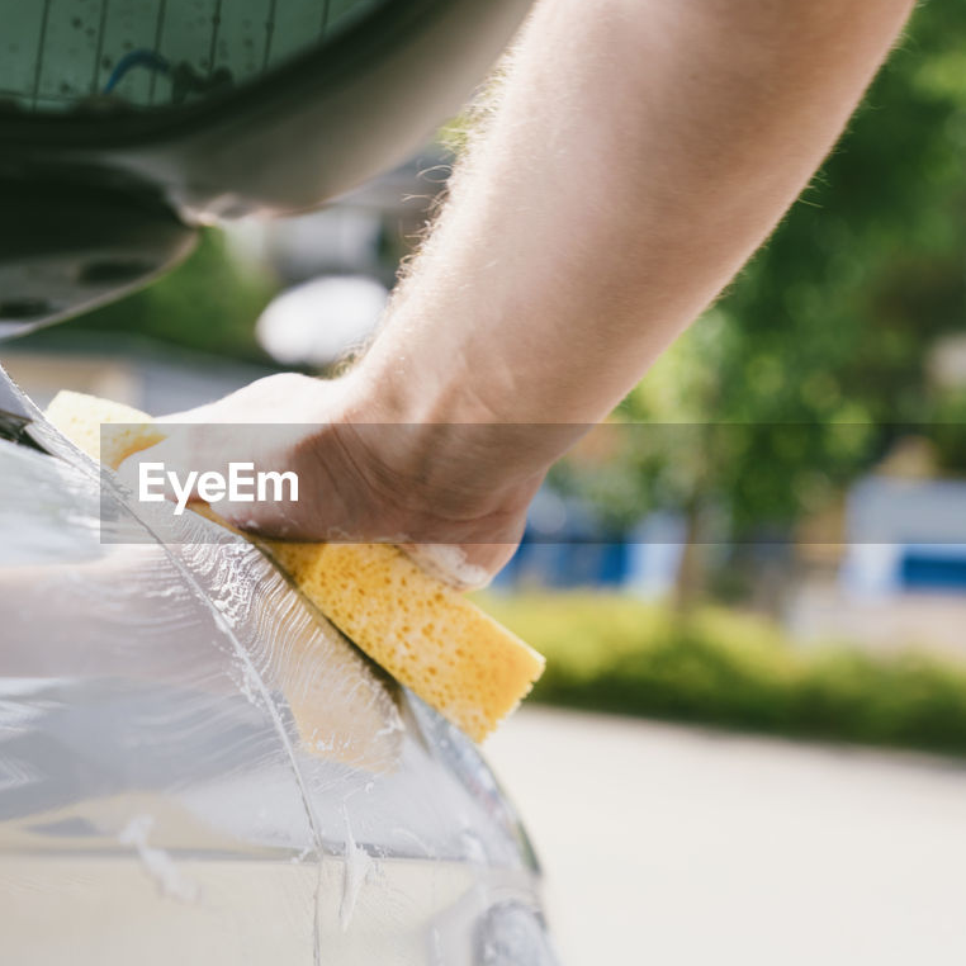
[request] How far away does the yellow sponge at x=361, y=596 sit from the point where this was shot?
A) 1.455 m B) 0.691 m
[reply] B) 0.691 m
